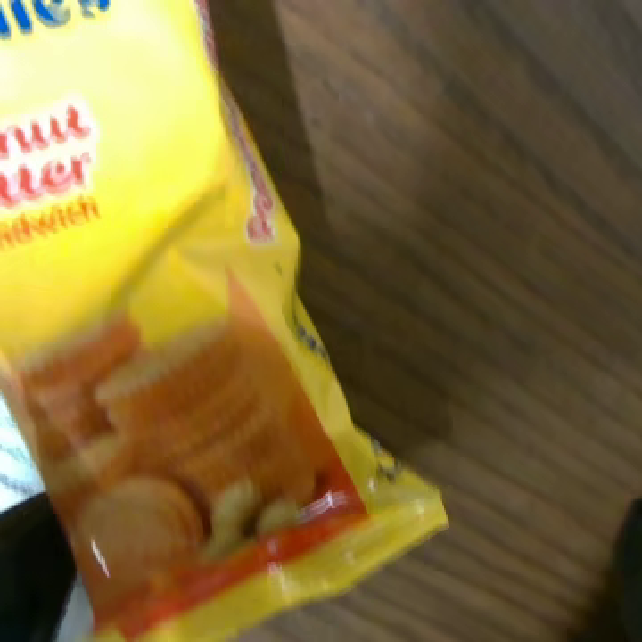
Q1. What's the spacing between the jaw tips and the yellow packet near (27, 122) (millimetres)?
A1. 73 mm.

